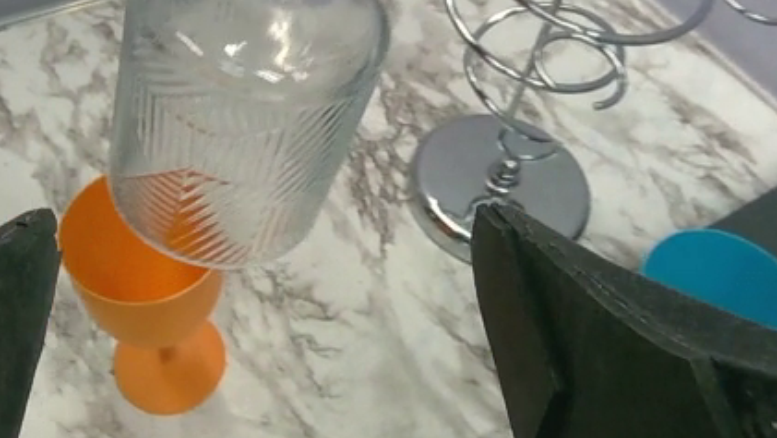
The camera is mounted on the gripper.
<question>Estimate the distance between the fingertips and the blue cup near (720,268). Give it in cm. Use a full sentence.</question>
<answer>Measured at the fingertips, my distance to the blue cup near (720,268) is 34.0 cm.</answer>
